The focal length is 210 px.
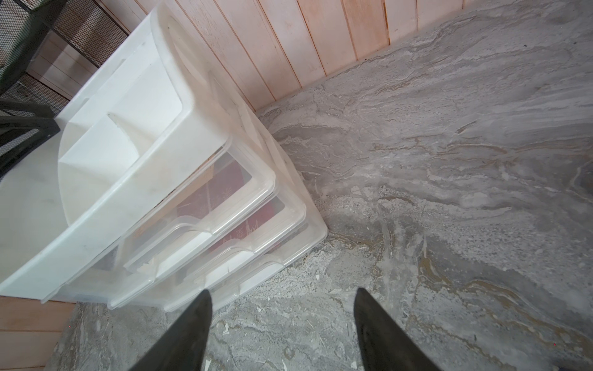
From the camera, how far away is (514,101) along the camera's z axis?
245mm

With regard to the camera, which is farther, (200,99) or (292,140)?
(292,140)

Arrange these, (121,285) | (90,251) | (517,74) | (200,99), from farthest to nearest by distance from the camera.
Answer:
(517,74) → (121,285) → (90,251) → (200,99)

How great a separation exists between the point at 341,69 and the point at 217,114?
0.42 m

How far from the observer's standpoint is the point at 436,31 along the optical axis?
35.7 centimetres

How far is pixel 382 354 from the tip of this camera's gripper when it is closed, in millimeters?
41

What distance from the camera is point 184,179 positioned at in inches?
6.09

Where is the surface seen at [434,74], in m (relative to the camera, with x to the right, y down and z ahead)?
(0.231, -0.156, 0.319)

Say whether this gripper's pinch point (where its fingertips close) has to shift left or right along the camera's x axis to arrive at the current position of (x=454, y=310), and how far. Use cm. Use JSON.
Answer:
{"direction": "right", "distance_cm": 15.7}

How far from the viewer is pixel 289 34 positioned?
433 mm

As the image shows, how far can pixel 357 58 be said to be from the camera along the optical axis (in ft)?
1.48

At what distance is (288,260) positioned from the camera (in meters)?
0.30

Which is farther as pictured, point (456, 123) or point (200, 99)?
point (456, 123)

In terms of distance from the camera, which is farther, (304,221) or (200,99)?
(304,221)

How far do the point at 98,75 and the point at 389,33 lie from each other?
0.48 m

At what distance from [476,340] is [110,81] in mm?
429

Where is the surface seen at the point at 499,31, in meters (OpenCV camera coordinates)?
(0.309, -0.202, 0.297)

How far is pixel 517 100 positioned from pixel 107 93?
1.564 feet

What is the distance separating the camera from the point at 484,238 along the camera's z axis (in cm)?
20.3

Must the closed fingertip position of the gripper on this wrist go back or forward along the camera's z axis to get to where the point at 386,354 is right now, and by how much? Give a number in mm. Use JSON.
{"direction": "back", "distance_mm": 27}

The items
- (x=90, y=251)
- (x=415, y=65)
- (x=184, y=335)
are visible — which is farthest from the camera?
(x=415, y=65)

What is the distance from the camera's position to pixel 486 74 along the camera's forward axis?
0.28m

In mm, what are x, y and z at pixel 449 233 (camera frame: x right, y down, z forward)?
(176, 50, 220)

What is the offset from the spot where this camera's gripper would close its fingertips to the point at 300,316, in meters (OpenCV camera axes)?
(0.019, 0.106, 0.164)

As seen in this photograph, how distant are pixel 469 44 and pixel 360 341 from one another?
0.42 m

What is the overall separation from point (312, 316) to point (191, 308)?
21.4cm

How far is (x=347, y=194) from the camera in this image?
30.3 centimetres
